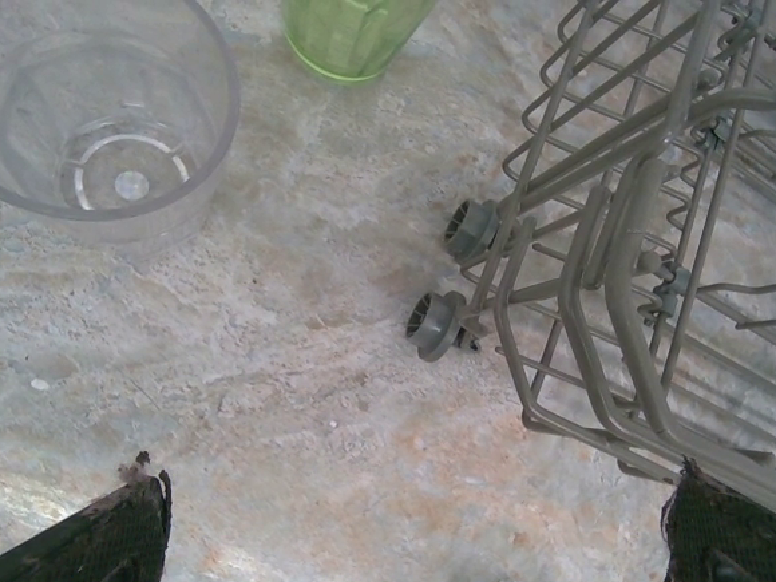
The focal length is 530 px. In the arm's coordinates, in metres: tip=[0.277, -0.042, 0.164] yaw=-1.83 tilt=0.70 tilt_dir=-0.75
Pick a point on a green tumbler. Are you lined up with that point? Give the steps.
Green tumbler: pixel (347, 39)
Where the gripper would land if lowered vertically: (294, 436)
Offset right in the image ≈ 0.014 m
Offset up in the image ≈ 0.173 m
Image right, in the arm's axes = (cos(yaw), sin(yaw)) = (cos(-1.83), sin(-1.83)) = (-0.256, -0.967)
Image up, in the arm's axes = (-sin(yaw), cos(yaw)) = (0.967, -0.256)
Move = offset right · image right + offset up · image up = 0.014 · (-0.256, -0.967) + 0.173 · (0.967, -0.256) = (0.164, -0.058) m
New position = tip + move = (0.277, -0.042) + (0.164, -0.058) = (0.441, -0.100) m
Length of the move = √(0.164² + (-0.058)²) = 0.174 m
Lined up (within 0.02 m)? 0.174 ≥ 0.02, so no
